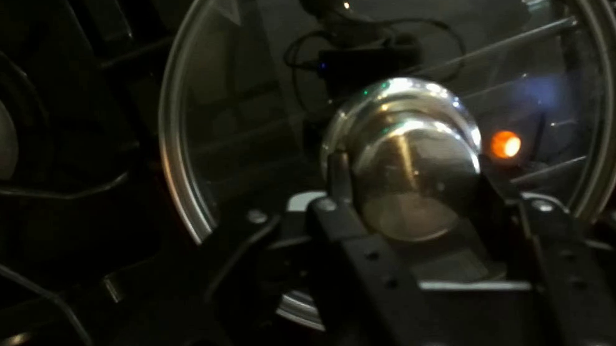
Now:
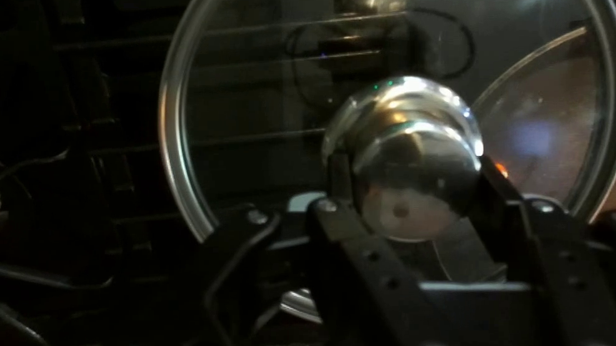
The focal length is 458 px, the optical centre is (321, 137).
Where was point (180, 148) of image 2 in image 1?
moved
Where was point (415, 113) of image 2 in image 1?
moved
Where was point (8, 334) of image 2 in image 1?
out of view
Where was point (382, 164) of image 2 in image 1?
moved
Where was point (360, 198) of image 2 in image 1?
moved
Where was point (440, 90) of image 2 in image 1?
moved
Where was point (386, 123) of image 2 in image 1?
moved
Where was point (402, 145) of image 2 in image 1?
moved
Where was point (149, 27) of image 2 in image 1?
hidden
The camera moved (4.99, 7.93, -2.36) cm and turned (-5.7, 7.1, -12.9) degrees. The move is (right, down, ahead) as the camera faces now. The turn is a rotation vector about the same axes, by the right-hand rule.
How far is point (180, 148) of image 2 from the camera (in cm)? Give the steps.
Same point in image 1: it moved, so can't triangulate
Estimated depth: about 19.1 cm
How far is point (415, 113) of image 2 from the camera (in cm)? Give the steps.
Same point in image 1: it moved, so can't triangulate
Estimated depth: about 15.4 cm
